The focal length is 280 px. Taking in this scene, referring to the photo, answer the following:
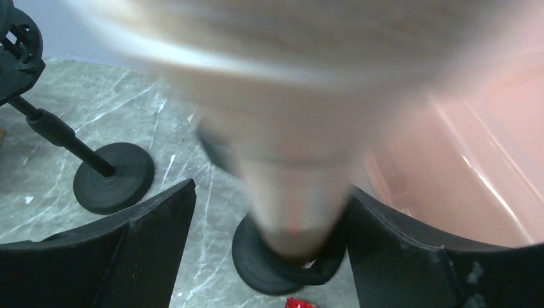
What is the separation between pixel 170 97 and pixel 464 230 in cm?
45.2

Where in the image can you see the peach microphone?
[295,186]

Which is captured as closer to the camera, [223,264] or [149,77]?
[223,264]

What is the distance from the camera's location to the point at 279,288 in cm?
31.7

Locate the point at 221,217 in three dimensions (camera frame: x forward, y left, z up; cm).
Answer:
(37.1, 7.5, -8.6)

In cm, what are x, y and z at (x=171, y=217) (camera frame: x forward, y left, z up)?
(11.9, 4.5, -2.8)

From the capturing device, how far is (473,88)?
20.0cm

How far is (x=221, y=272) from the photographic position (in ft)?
1.104

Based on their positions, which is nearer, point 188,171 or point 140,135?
point 188,171

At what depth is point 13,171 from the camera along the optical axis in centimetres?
41.6

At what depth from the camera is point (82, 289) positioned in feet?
0.214

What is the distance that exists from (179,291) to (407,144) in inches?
11.69

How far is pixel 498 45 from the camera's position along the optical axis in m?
0.220

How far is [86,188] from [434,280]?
1.436 ft

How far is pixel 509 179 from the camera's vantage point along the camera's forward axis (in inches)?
6.47

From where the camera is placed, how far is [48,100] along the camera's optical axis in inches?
19.11

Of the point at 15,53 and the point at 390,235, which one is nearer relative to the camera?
the point at 390,235
